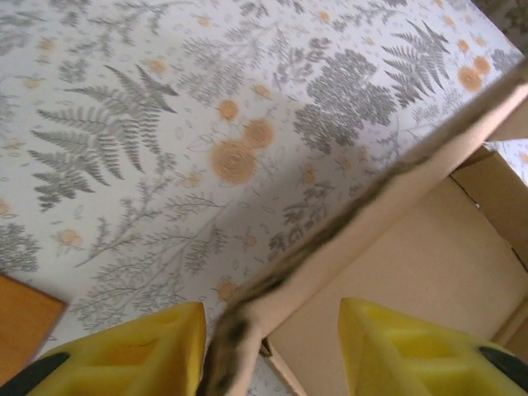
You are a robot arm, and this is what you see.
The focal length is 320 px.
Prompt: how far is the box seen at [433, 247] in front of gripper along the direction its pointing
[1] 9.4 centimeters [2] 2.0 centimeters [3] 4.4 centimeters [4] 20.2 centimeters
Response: 4

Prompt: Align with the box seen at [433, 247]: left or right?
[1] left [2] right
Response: 2

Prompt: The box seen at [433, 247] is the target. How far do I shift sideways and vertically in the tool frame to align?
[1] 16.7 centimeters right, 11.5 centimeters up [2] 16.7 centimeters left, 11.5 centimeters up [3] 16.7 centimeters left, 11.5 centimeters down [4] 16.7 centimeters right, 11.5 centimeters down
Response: 4

